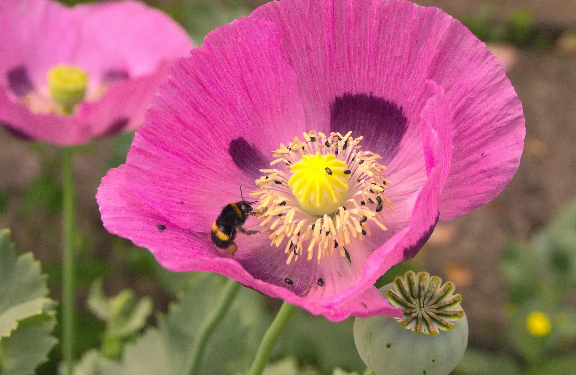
Taking depth into account, the ring of stamens at 325,225 and the yellow stigma disc at 319,183 are 1.2 cm apart.
Side to side, the width of the yellow stigma disc at 319,183 is about 1.9 cm.
At full length, the bumblebee measures close to 1.5 cm.
The width across the ring of stamens works out to 4.1 cm.
The physical width of the bumblebee comes out to 1.0 cm.
